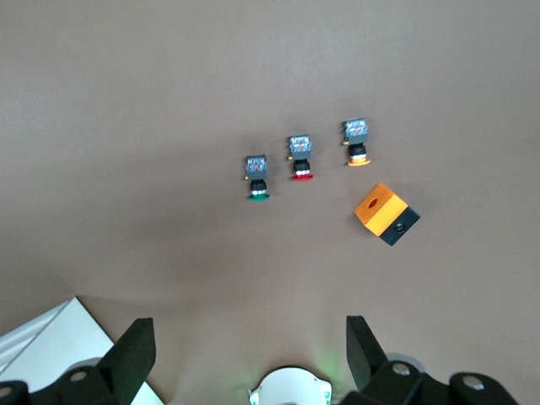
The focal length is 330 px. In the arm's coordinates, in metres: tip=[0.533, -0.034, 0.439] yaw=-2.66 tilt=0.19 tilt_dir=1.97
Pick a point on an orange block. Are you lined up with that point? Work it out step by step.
Orange block: at (381, 207)
Spot straight below the gripper: (266, 164)
Offset right in the image ≈ 0.189 m
Offset up in the image ≈ -0.063 m
Image right, in the arm's axes = (cos(yaw), sin(yaw)) = (cos(-2.66), sin(-2.66)) = (-0.886, -0.463)
Image up, in the arm's axes = (-sin(yaw), cos(yaw)) = (0.463, -0.886)
Move = offset right · image right + offset up · image up = 0.189 · (-0.886, -0.463) + (-0.063) · (0.463, -0.886) = (-0.197, -0.032) m
Goal = tip + move = (0.533, -0.034) + (-0.197, -0.032) = (0.336, -0.066) m
Length of the move = √((-0.197)² + (-0.032)²) = 0.200 m
Lined up (within 0.02 m)? 0.200 ≥ 0.02, so no
